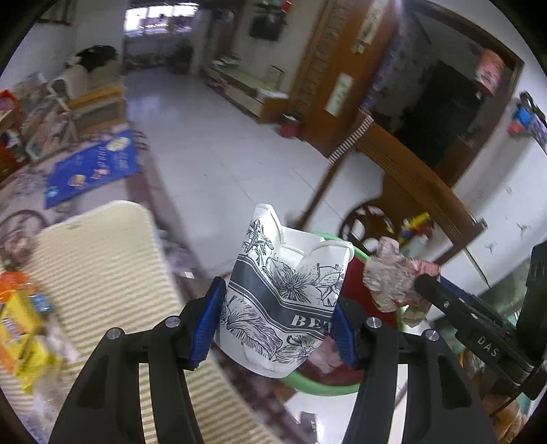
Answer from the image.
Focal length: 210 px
Q1. Order the striped cream mat near [102, 273] and the crushed white paper cup near [284, 294] by distance to the camera: which is closest? Return JSON.
A1. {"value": "crushed white paper cup"}

Q2. When you look at this picture and think about how far things are from the camera, which would you say is nearer, the spot at [404, 156] or the spot at [242, 116]? Return JSON.
A2. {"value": "spot at [404, 156]"}

Q3. Tell me by how much the spot at [208, 76] is farther from the camera than the spot at [348, 196]. Report lengths in centimeters. Return JSON.
A3. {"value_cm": 97.7}

